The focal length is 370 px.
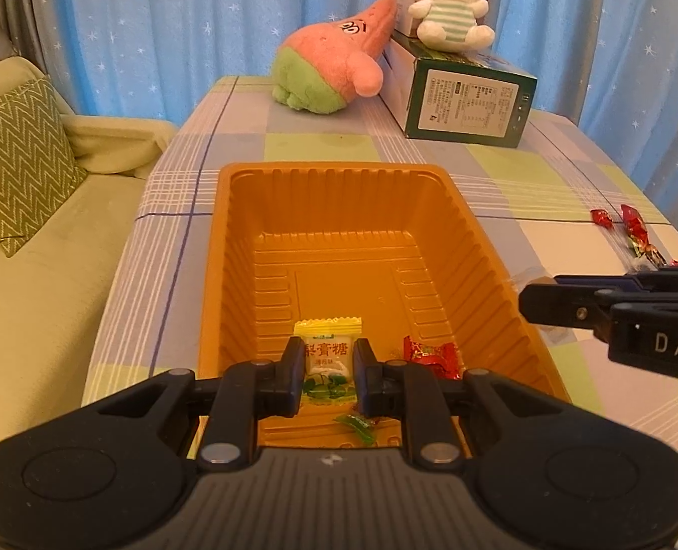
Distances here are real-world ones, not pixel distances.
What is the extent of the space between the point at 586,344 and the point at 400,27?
53.1 cm

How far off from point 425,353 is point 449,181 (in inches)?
6.68

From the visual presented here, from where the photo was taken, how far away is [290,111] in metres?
0.547

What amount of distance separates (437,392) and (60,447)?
85 millimetres

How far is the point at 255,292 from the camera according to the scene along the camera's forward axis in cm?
30.7

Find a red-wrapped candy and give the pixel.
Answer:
[434, 356]

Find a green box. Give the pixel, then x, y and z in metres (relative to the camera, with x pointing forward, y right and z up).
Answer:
(461,98), at (0.478, 0.178, 0.252)

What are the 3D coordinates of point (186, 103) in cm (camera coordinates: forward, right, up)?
(96.8, -45.3, 50.7)

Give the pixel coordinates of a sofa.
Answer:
(48, 289)

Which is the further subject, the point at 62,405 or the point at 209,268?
the point at 62,405

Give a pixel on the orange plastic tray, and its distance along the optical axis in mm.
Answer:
(335,172), 332 mm

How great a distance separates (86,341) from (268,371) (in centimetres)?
75.1

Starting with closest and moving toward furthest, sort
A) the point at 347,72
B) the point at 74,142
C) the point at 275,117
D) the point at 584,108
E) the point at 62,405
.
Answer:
the point at 347,72
the point at 275,117
the point at 62,405
the point at 584,108
the point at 74,142

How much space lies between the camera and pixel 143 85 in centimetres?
94.3

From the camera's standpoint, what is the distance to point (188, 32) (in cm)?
78.5

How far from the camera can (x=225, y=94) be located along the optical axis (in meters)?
0.584

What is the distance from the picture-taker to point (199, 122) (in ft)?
1.645

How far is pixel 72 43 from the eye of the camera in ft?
2.610

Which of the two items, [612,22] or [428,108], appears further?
[612,22]

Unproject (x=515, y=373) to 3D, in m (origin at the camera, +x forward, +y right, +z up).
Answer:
(0.232, 0.121, -0.069)

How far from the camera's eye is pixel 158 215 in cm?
35.9

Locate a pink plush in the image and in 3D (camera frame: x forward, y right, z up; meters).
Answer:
(335, 63), at (0.479, -0.004, 0.304)

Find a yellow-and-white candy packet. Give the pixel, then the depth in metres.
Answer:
(328, 339), 0.156 metres
